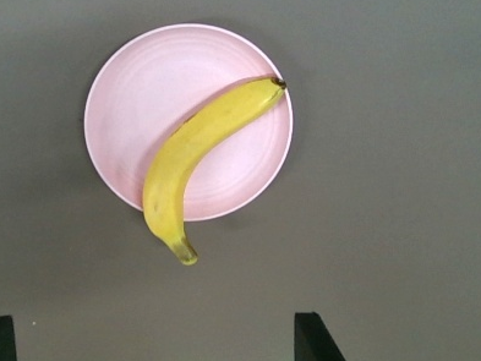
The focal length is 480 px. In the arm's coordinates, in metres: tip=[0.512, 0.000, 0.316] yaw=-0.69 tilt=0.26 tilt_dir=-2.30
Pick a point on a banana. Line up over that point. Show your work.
Banana: pixel (239, 105)
Where the gripper would land: (174, 93)
Gap right in the picture ≈ 0.058 m
Gap up in the picture ≈ -0.004 m
Picture right, in the arm's axes = (cos(yaw), sin(yaw)) = (cos(-0.69), sin(-0.69)) = (0.771, -0.637)
Picture up, in the arm's axes = (-sin(yaw), cos(yaw)) = (0.637, 0.771)
Move = gap right · picture right + gap up · picture up = 0.058 · (0.771, -0.637) + (-0.004) · (0.637, 0.771) = (0.042, -0.040) m
Target = tip + move = (0.512, 0.000) + (0.042, -0.040) = (0.554, -0.040) m
Distance to move = √(0.042² + (-0.040)²) = 0.058 m
Lined up already (within 0.02 m)? 0.058 ≥ 0.02, so no
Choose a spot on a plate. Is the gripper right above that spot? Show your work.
Plate: pixel (174, 67)
Where the gripper would land: (174, 93)
Gap right in the picture ≈ 0.001 m
Gap up in the picture ≈ 0.024 m
Picture right, in the arm's axes = (cos(yaw), sin(yaw)) = (cos(-0.69), sin(-0.69)) = (0.771, -0.637)
Picture up, in the arm's axes = (-sin(yaw), cos(yaw)) = (0.637, 0.771)
Move = gap right · picture right + gap up · picture up = 0.001 · (0.771, -0.637) + 0.024 · (0.637, 0.771) = (0.016, 0.018) m
Target = tip + move = (0.512, 0.000) + (0.016, 0.018) = (0.528, 0.018) m
Distance to move = √(0.016² + 0.018²) = 0.024 m
Lined up (within 0.02 m)? 0.024 ≥ 0.02, so no
